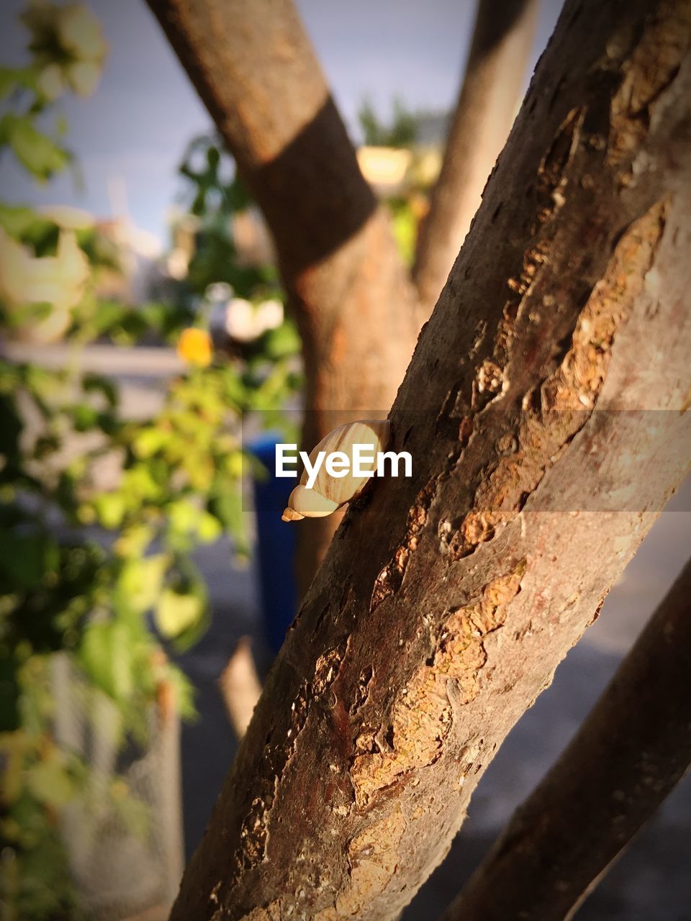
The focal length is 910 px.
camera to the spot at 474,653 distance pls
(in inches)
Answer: Looks like 13.1in.
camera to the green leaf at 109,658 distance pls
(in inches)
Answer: Looks like 26.7in.
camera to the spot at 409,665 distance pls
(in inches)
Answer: Looks like 13.2in.
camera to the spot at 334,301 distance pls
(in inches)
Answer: Looks like 23.5in.
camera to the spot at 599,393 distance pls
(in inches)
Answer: Looks like 12.3in.
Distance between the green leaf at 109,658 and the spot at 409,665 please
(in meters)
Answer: Best guess: 0.402m.
